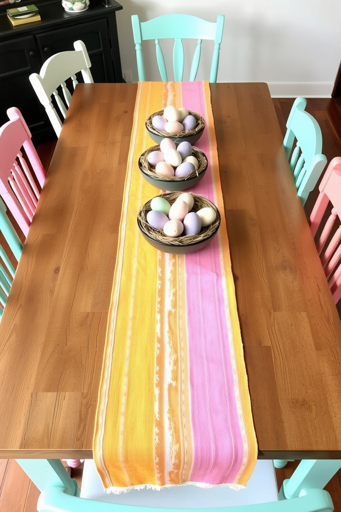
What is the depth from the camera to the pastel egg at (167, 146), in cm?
131.1
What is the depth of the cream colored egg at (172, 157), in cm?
127.3
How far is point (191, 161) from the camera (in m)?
1.290
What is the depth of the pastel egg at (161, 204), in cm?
112.6
